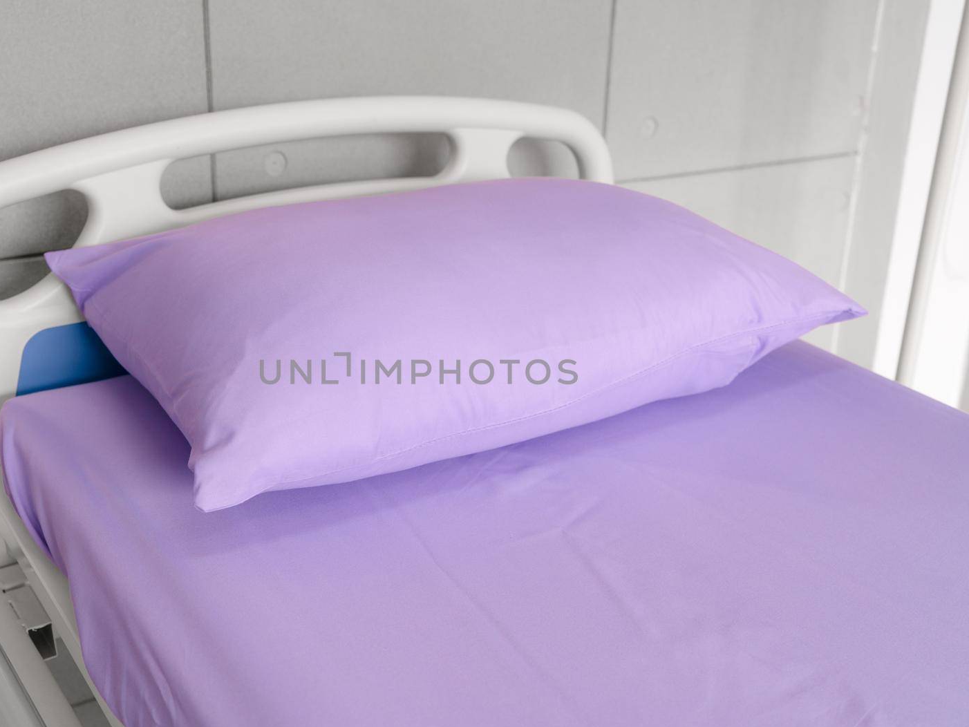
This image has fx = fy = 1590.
deeper of the purple pillow seen at (428, 322) and the white plastic headboard seen at (133, 208): The white plastic headboard.
the white plastic headboard seen at (133, 208) to the purple pillow seen at (428, 322) straight line: 0.40 metres.
lens-to-point at (435, 527) distance: 1.39 metres.
camera depth of the point at (323, 463): 1.37 metres.
nearer of the point at (381, 600) and the point at (50, 116): The point at (381, 600).
